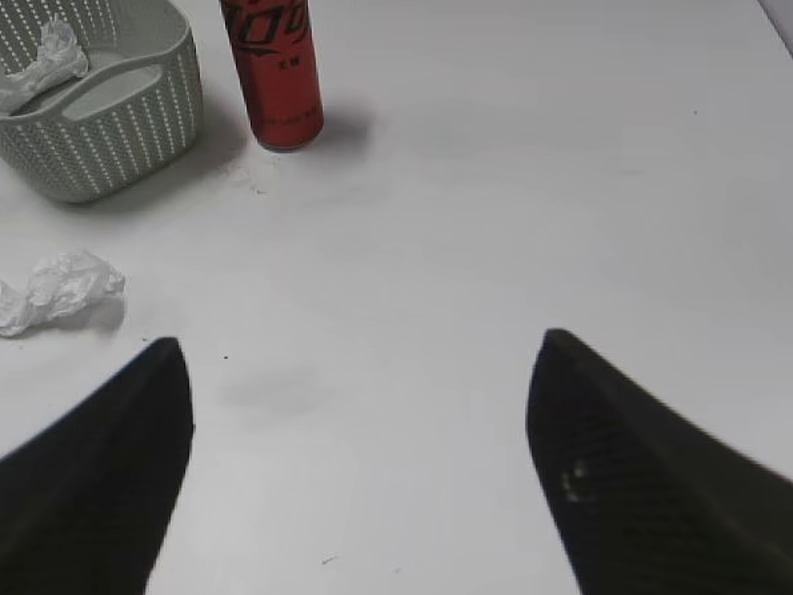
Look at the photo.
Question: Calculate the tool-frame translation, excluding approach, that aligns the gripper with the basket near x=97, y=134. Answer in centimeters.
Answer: It's 16.1 centimeters to the left and 3.2 centimeters down in the gripper's frame.

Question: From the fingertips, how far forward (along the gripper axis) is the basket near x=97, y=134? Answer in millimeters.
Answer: 313 millimeters ahead.

